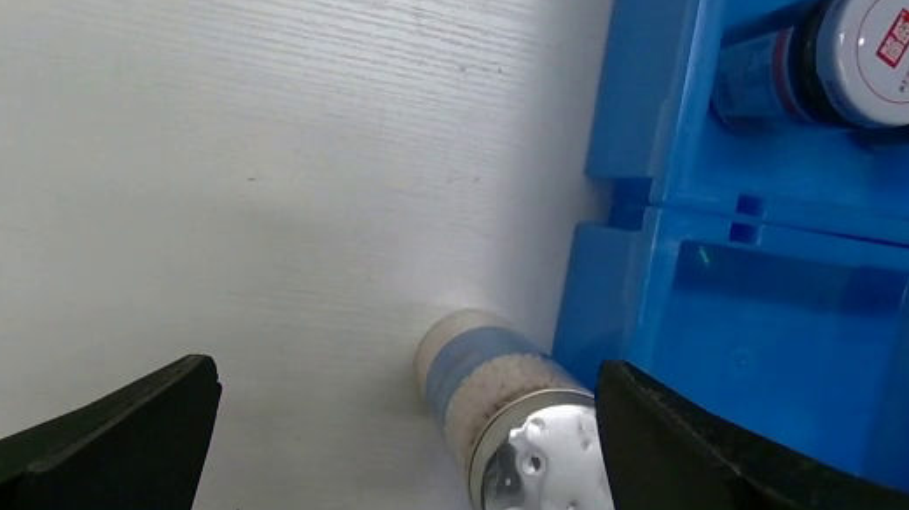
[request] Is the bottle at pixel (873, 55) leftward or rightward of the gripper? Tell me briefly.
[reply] Right, judging by the image.
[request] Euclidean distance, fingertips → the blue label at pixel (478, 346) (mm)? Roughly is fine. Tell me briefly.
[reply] 147mm, roughly.
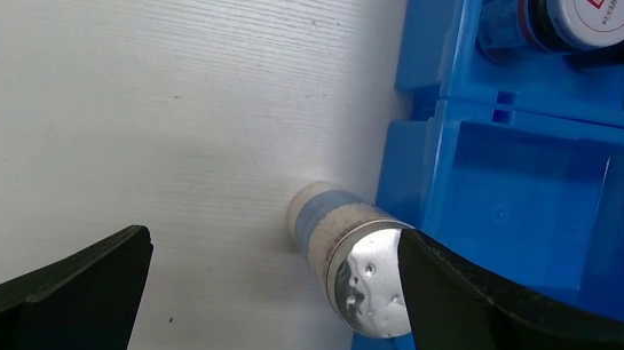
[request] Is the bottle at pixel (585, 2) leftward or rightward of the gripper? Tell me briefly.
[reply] Right, judging by the image.
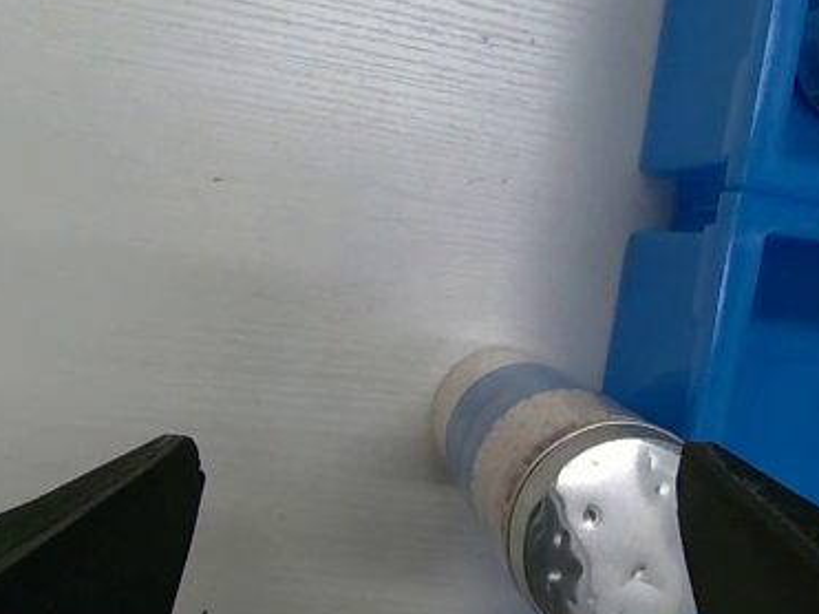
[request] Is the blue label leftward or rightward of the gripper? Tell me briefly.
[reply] Right, judging by the image.
